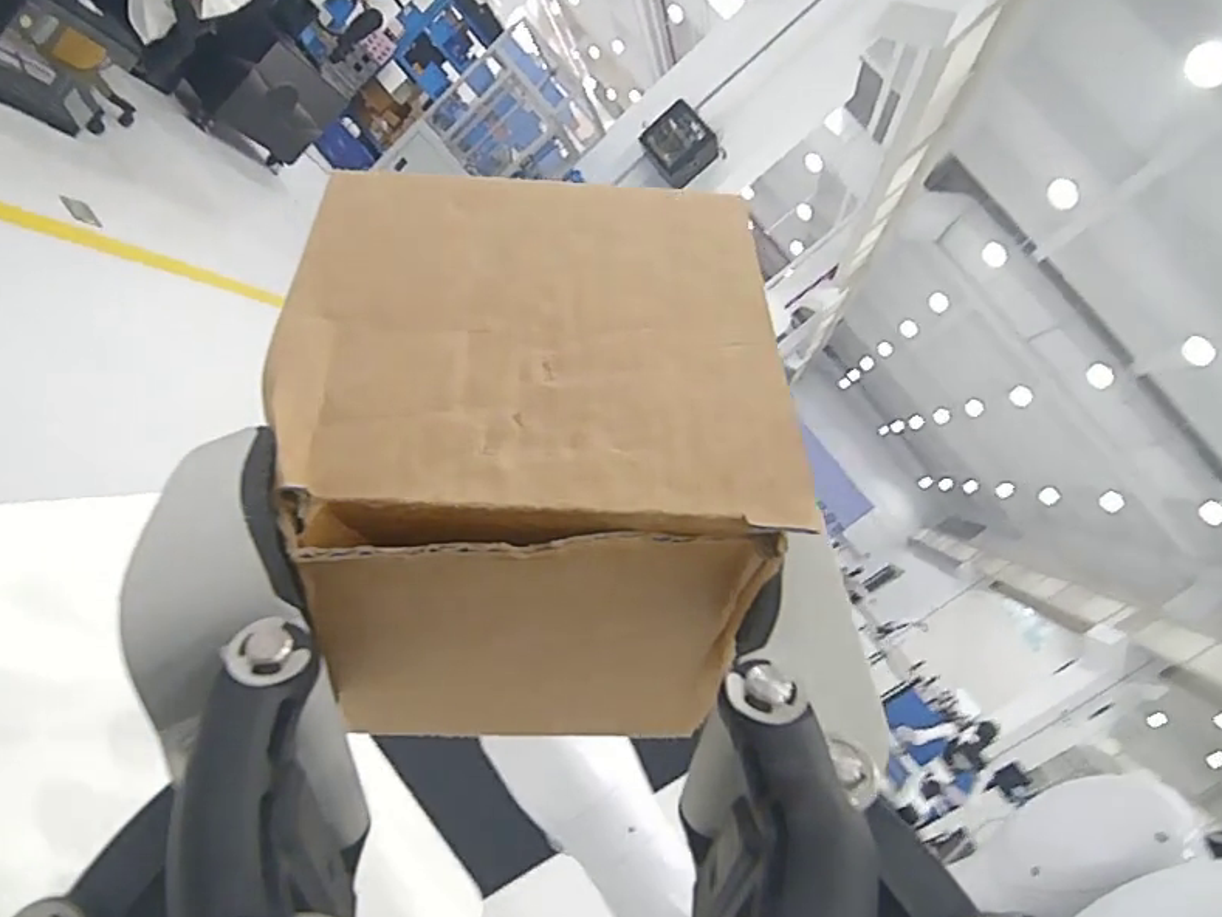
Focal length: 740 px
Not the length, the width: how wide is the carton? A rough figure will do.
74 mm
